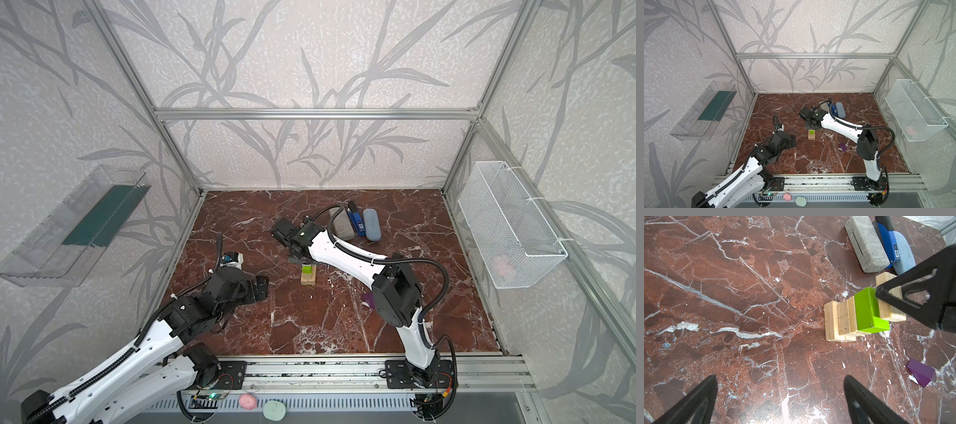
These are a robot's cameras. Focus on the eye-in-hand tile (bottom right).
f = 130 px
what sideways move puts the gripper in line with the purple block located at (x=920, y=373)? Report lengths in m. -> right by 0.319 meters
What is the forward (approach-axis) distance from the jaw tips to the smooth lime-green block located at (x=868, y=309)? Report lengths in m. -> around 0.106 meters
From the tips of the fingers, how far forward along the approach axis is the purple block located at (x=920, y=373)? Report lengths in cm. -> around 13.1 centimeters
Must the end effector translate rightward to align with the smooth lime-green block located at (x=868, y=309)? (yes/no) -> yes
